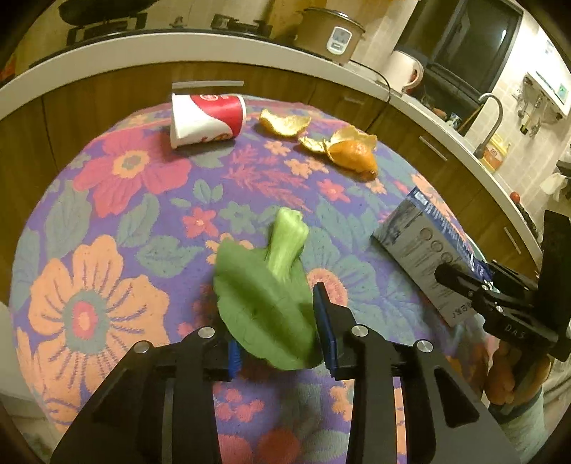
Tell me the distance from the viewpoint to point [381, 101]. Reply in plain English.

The camera depth at point [381, 101] is 67.5 centimetres.

What's the distance to point [296, 274] from the camera position? Reply in plain English.

The range from the camera to point [296, 274] is 13.8 centimetres.

How far off is point [349, 378] from point [381, 101]? Reply in plain English.

The 3D distance between point [381, 101] and point [349, 378] comes to 90.6 centimetres.

Guess how far point [349, 378] is from the lens. Reply in plain English.

Point [349, 378] has a depth from the camera of 6.6 centimetres.

distance from camera to point [227, 303]? Reply in plain English.

The distance from the camera to point [227, 303] is 9.1 centimetres.

how far is it point [394, 164] to point [227, 303]
Reply in plain English.

Measured point to point, point [394, 164] and point [227, 303] are 36.5 centimetres apart.

Now find how far point [404, 76] is from point [296, 274]. Reply in plain English.

A straight line from point [296, 274] to point [404, 76] would be 113.5 centimetres long.

